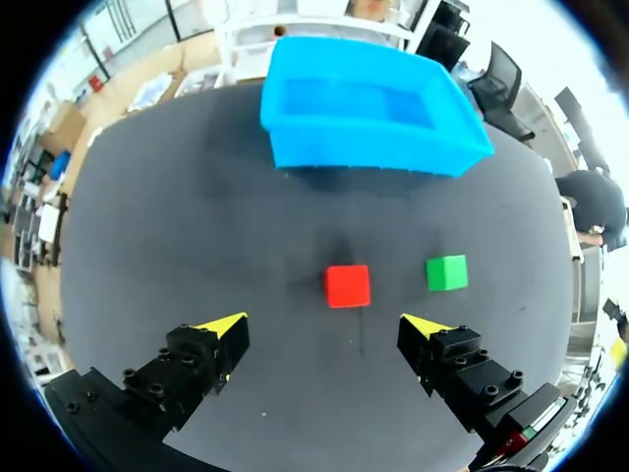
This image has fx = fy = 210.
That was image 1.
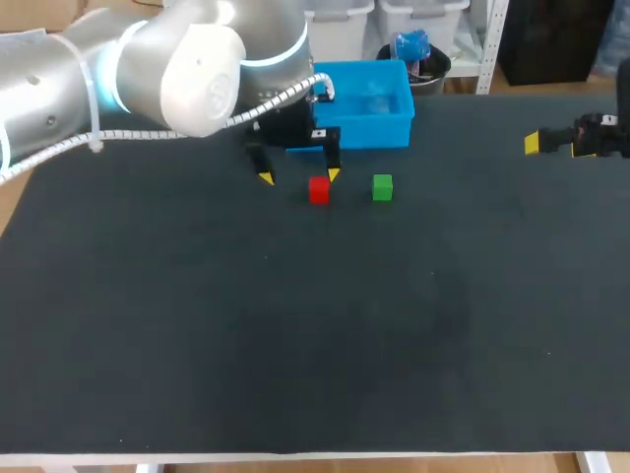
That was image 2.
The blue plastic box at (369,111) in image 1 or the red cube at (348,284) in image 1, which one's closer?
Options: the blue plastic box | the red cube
the red cube
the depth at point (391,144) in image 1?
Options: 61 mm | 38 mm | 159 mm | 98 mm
159 mm
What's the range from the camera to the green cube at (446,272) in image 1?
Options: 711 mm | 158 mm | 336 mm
158 mm
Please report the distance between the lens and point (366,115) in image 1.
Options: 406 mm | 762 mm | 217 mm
217 mm
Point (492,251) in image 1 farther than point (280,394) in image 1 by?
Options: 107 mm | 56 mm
56 mm
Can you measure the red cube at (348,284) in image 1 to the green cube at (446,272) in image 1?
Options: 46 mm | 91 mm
91 mm
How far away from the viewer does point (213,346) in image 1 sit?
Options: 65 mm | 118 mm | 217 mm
65 mm
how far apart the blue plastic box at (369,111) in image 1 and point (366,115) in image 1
10 mm
